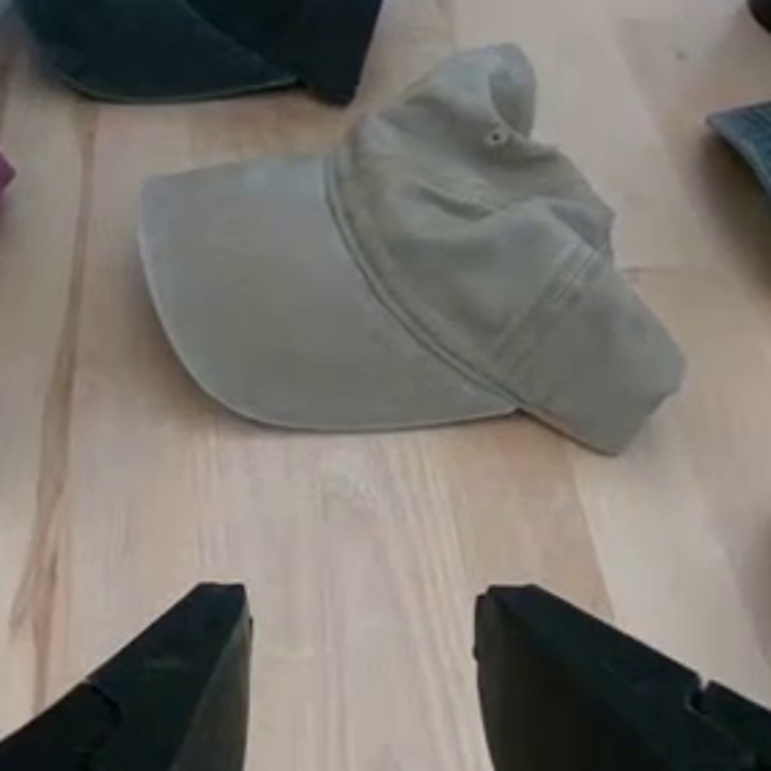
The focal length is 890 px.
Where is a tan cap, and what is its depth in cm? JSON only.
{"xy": [410, 256], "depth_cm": 32.0}
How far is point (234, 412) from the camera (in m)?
0.340
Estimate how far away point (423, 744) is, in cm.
27.1
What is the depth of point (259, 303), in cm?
32.7
